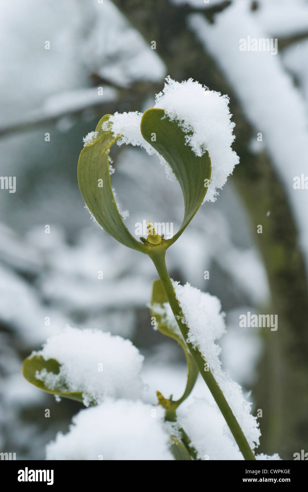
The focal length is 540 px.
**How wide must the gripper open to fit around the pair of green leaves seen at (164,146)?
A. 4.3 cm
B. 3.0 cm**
A

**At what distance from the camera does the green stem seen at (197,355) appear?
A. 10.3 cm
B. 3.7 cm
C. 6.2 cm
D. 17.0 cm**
D

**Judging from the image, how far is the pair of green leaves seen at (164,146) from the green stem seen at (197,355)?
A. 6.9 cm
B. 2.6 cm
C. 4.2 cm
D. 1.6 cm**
A

